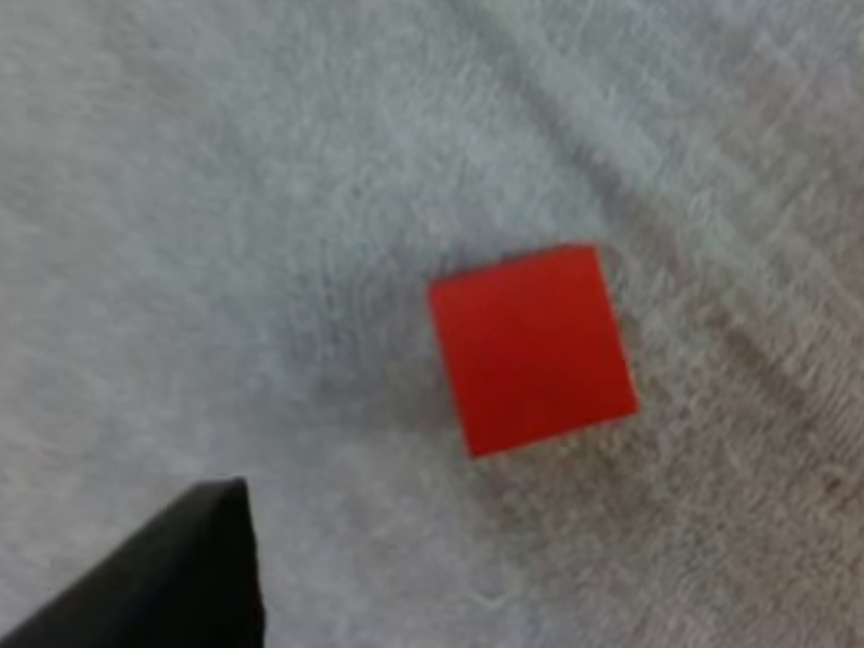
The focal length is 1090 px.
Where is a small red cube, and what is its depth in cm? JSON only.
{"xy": [532, 349], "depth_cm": 24.8}
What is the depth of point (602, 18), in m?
0.276
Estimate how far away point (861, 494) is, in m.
0.290
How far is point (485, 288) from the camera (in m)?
0.247
